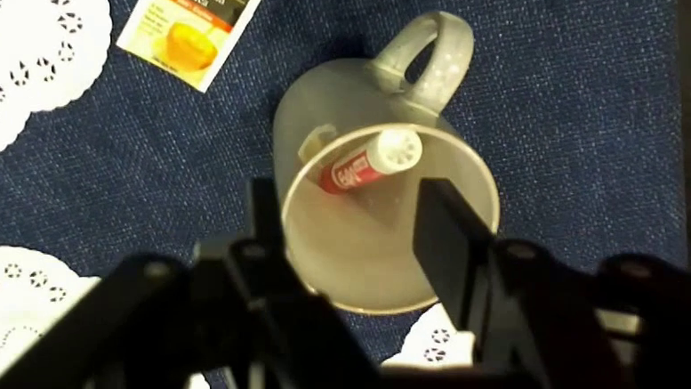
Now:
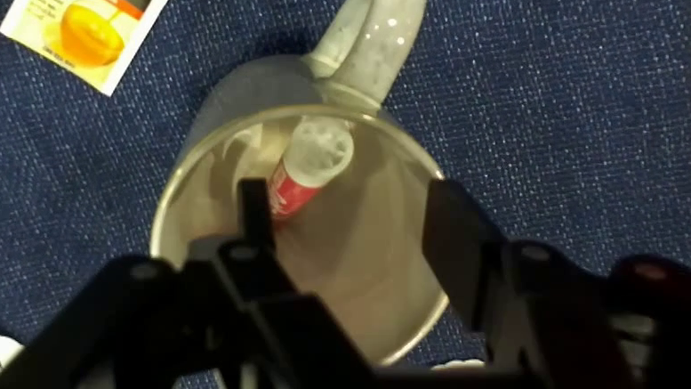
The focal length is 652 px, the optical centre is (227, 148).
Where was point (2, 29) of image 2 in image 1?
[118, 43]
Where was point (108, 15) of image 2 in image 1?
[204, 30]
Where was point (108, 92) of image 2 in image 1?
[203, 89]
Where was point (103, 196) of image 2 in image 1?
[198, 171]
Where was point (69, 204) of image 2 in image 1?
[171, 178]
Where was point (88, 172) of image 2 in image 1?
[186, 152]
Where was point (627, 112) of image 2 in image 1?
[618, 92]
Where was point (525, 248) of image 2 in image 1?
on the gripper
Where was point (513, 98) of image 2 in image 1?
[528, 84]
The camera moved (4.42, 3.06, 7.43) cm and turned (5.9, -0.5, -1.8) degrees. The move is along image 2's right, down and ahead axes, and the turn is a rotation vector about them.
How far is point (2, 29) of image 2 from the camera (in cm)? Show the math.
In image 1: (118, 43)
Lens distortion: small
With the camera's turn undone = (118, 43) rotated by (-5.9, 0.5, 1.8) degrees = (127, 108)
Parallax in x = 127 - 2 = 125 px
Pixels from centre = 127 - 227 = -100 px
Depth = (focal length × move right - pixels from centre × move ahead) / parallax = (652 × 4.42 - (-100) × 7.43) / 125 = (2881.84 - (-743)) / 125 = 3624.84 / 125 = 29.0 cm
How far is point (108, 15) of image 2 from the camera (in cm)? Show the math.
In image 1: (204, 30)
Lens distortion: small
With the camera's turn undone = (204, 30) rotated by (-5.9, 0.5, 1.8) degrees = (213, 98)
Parallax in x = 213 - 108 = 105 px
Pixels from centre = 213 - 227 = -14 px
Depth = (focal length × move right - pixels from centre × move ahead) / parallax = (652 × 4.42 - (-14) × 7.43) / 105 = (2881.84 - (-104.02)) / 105 = 2985.86 / 105 = 28.4 cm
